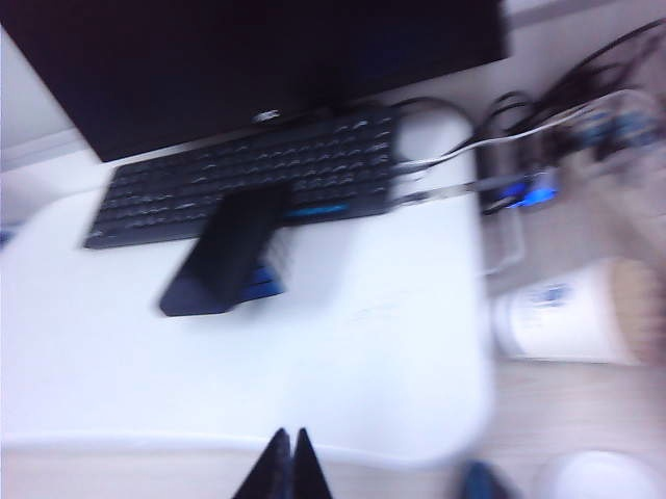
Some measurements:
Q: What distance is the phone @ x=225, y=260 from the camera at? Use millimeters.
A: About 403 mm
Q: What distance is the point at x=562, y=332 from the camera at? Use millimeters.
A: About 325 mm
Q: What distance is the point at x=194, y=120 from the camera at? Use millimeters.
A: About 590 mm
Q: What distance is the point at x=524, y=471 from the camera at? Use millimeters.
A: About 326 mm
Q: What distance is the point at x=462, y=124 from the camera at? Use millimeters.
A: About 577 mm
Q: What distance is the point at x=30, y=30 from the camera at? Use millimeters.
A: About 546 mm
